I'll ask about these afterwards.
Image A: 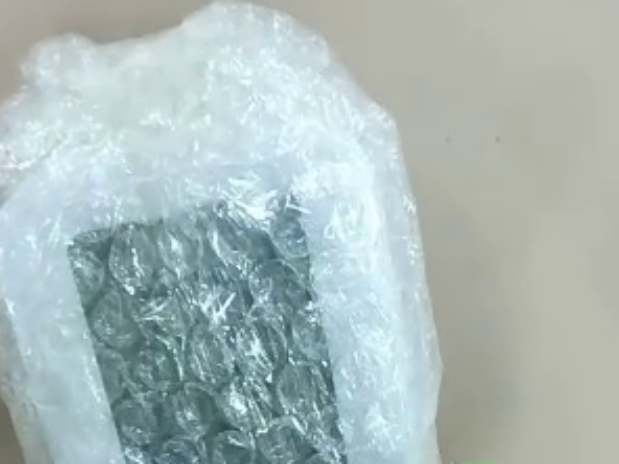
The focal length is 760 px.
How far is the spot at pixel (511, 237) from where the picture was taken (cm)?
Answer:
roughly 18.8 cm
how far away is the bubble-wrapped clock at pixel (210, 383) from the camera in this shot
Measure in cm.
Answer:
roughly 13.1 cm
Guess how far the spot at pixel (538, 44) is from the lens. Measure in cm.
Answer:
roughly 18.2 cm
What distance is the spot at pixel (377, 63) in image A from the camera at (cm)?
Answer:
roughly 17.8 cm
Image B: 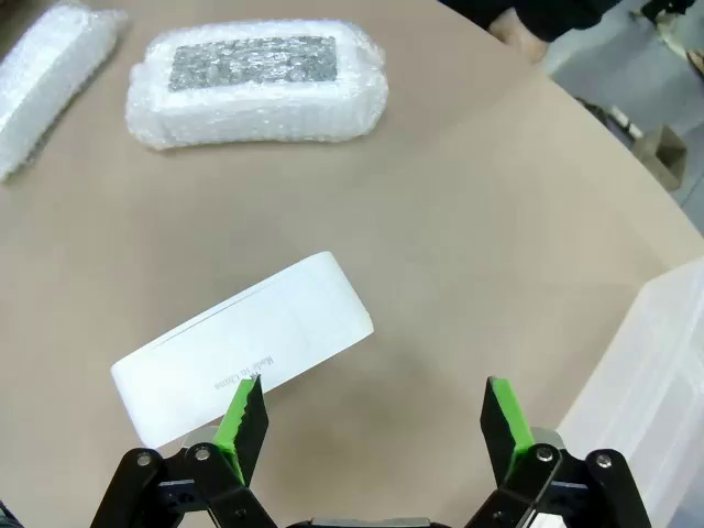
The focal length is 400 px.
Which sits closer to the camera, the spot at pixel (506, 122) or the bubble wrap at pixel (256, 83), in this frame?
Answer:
the bubble wrap at pixel (256, 83)
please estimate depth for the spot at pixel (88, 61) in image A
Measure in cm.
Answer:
roughly 13.0 cm
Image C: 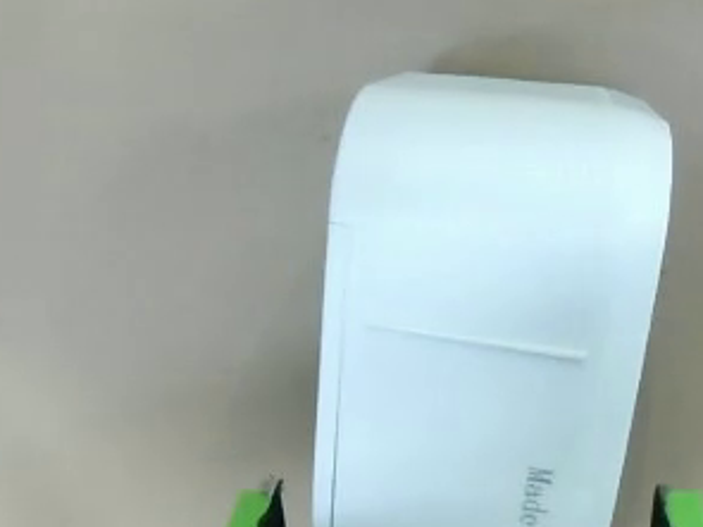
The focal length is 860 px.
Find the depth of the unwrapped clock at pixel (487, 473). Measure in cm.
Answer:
roughly 12.2 cm
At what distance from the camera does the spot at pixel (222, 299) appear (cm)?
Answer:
roughly 20.5 cm
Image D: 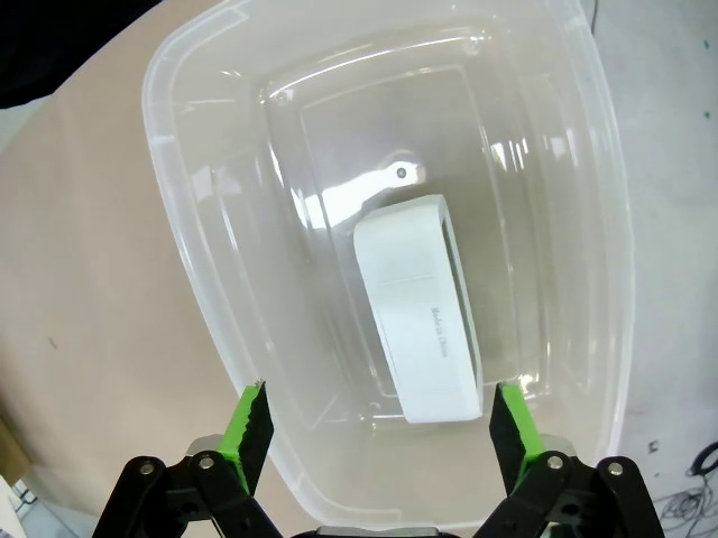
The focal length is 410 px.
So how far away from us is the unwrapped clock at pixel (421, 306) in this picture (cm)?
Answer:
roughly 21.3 cm
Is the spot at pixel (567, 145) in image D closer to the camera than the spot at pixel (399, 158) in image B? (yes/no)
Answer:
yes
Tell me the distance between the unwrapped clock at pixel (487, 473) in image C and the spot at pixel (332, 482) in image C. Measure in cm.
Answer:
roughly 2.4 cm
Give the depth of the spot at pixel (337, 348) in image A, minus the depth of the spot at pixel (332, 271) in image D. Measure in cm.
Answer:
-16.5 cm
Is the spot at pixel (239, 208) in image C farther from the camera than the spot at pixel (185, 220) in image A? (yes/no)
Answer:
yes
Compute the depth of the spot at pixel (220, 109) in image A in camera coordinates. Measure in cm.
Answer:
roughly 12.5 cm
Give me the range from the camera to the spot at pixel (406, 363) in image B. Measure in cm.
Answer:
roughly 25.3 cm
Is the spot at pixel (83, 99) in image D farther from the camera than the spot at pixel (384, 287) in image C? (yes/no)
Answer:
yes
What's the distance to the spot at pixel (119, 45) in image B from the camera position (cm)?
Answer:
roughly 27.4 cm
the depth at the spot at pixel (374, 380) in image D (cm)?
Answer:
roughly 32.5 cm
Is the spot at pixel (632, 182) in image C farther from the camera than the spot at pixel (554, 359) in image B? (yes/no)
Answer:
no
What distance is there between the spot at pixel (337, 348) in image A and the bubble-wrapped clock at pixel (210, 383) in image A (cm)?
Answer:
roughly 2.3 cm
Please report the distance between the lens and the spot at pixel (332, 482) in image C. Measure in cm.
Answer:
roughly 12.8 cm
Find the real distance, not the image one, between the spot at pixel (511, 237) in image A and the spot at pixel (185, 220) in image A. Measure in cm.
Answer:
roughly 9.6 cm
